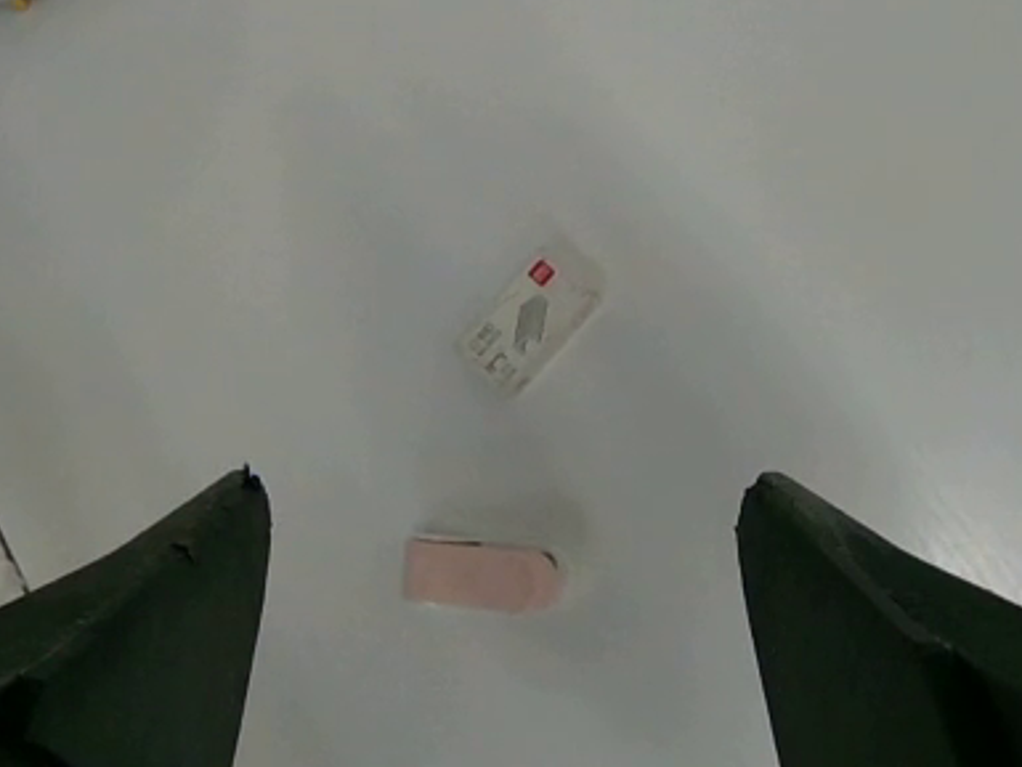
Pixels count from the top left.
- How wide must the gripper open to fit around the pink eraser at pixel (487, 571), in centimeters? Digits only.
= 2.5
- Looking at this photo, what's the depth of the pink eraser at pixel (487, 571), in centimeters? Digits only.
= 37.9
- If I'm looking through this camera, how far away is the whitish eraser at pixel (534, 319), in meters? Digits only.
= 0.413
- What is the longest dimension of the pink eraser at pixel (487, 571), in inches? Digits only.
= 2.4
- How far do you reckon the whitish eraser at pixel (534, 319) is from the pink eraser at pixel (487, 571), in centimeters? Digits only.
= 10.0
